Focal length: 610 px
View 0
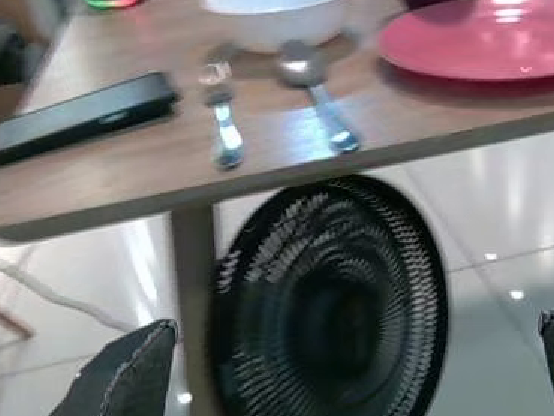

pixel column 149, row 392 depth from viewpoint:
9.5 cm
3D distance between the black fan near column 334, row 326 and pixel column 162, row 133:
25.7 cm
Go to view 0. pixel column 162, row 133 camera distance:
48.3 cm
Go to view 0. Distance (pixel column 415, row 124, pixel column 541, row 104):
9.1 cm
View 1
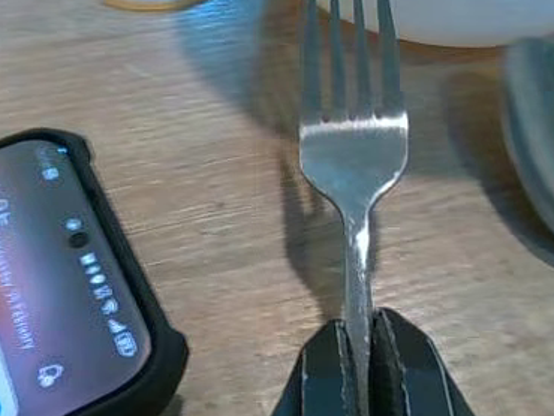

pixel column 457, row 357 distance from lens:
12.2 cm
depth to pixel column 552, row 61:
15.1 cm
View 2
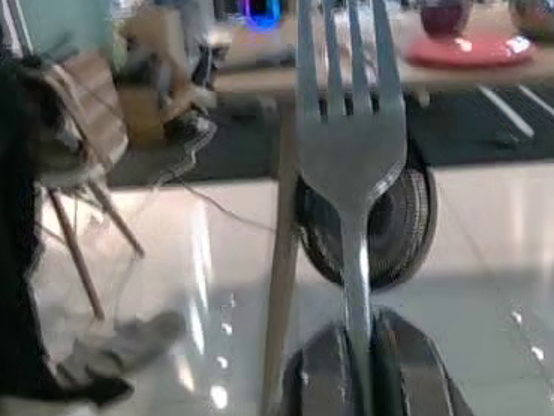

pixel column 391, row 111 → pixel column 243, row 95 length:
78.5 cm
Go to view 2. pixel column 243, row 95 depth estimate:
89.9 cm
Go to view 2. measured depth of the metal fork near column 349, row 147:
12.9 cm
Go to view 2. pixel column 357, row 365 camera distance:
9.1 cm
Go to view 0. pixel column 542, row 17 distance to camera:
53.2 cm
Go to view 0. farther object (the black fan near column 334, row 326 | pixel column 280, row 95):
the black fan near column 334, row 326
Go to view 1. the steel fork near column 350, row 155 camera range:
12.5 cm
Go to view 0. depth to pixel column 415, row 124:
43.1 cm
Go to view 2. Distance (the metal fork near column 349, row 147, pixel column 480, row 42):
98.9 cm
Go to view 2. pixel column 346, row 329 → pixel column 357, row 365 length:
0.7 cm
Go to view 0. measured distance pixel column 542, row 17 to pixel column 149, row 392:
54.1 cm
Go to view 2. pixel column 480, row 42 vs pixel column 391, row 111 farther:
pixel column 480, row 42
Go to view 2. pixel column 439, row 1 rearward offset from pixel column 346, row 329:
100.6 cm
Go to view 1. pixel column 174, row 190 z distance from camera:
15.0 cm
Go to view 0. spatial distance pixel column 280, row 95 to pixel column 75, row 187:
18.1 cm
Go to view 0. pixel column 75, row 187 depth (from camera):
43.1 cm
